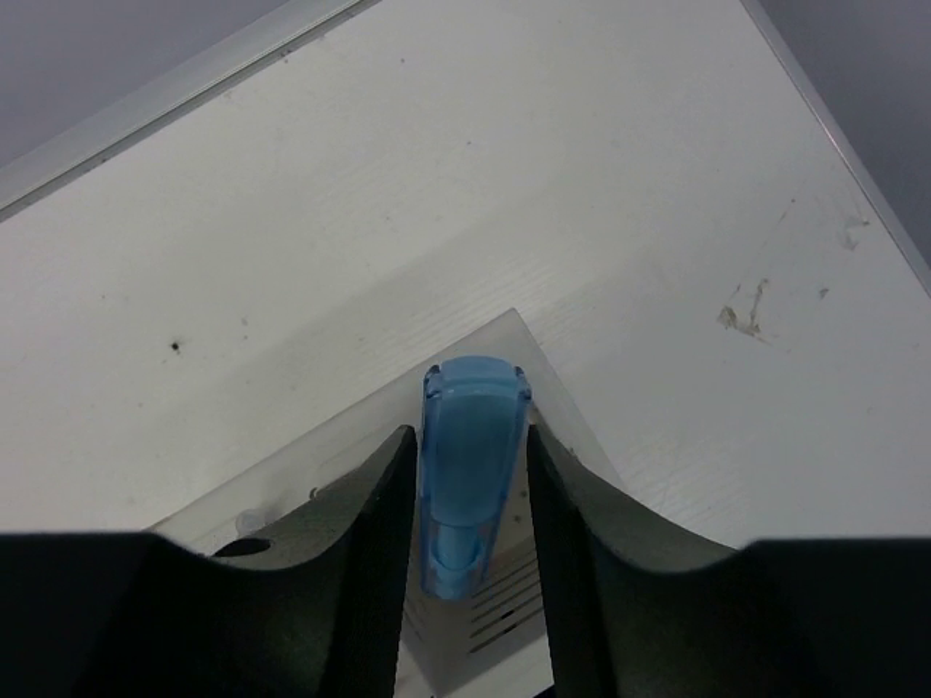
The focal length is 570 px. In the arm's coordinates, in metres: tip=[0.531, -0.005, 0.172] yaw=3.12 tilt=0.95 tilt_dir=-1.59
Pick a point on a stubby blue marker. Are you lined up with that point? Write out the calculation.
Stubby blue marker: at (469, 480)
Spot straight below the gripper: (471, 426)
Error right in the image ≈ -0.001 m
Error up in the image ≈ -0.013 m
Image right, in the arm's axes = (cos(yaw), sin(yaw)) = (cos(3.12), sin(3.12)) = (-1.000, 0.022)
Image up, in the arm's axes = (-sin(yaw), cos(yaw)) = (-0.022, -1.000)
Move = error right * image right + error up * image up = -0.001 * (-1.000, 0.022) + (-0.013) * (-0.022, -1.000) = (0.001, 0.013) m
Target = tip + move = (0.531, -0.005) + (0.001, 0.013) = (0.532, 0.008) m
Distance to move = sqrt(0.001^2 + 0.013^2) = 0.013 m
Lined up (within 0.02 m)? 0.013 < 0.02, so yes
